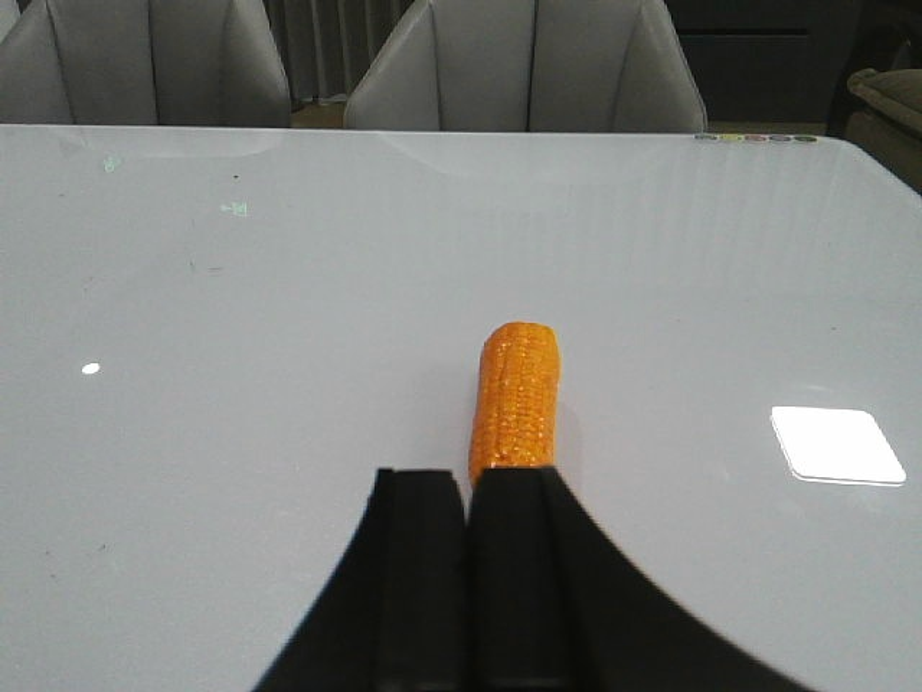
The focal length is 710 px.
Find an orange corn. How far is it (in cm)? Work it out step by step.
Pixel: (517, 397)
Opposite edges: (477, 403), (556, 409)
Apparent span = sqrt((556 - 477)^2 + (409 - 403)^2) = 79 px
Physical span: about 3.9 cm
Depth = focal length * physical span / apparent span = 710 * 3.9 / 79 = 35.1 cm
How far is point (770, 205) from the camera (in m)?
0.659
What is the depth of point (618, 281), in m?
0.532
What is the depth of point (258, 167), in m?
0.763
